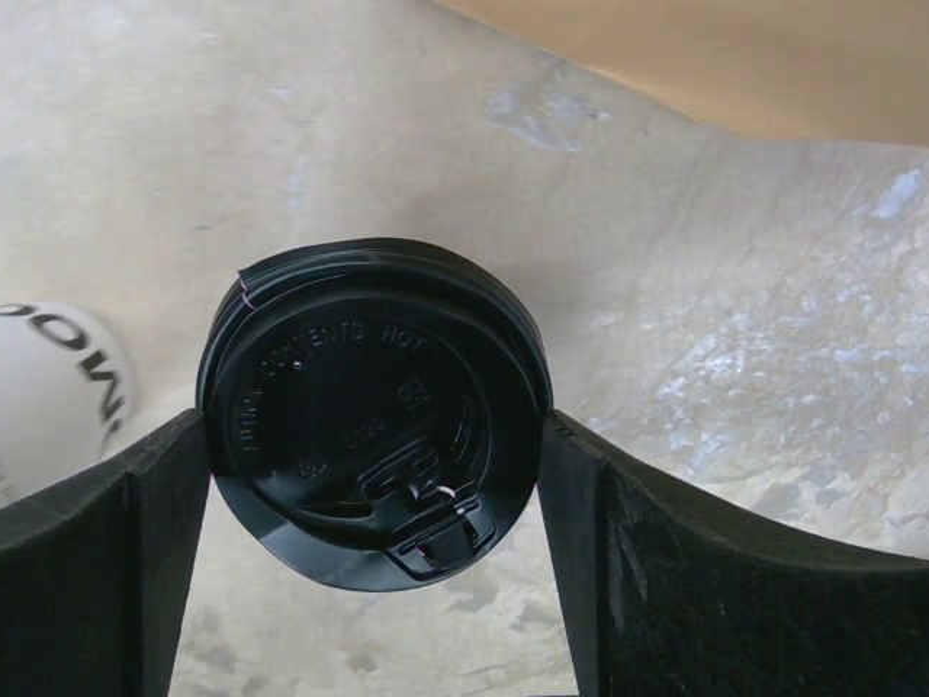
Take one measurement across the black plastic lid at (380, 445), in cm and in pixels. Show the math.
Physical span ≈ 8.6 cm
Endpoints: (352, 241), (401, 589)
Apparent span = sqrt((401 - 352)^2 + (589 - 241)^2) = 351 px
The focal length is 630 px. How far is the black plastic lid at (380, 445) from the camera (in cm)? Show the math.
Depth = focal length * physical span / apparent span = 630 * 8.6 / 351 = 15.4 cm
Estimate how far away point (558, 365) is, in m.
0.224
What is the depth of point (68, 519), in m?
0.083
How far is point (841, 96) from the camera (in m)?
0.185
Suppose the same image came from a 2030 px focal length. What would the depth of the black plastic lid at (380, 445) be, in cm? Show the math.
Depth = focal length * physical span / apparent span = 2030 * 8.6 / 351 = 49.7 cm
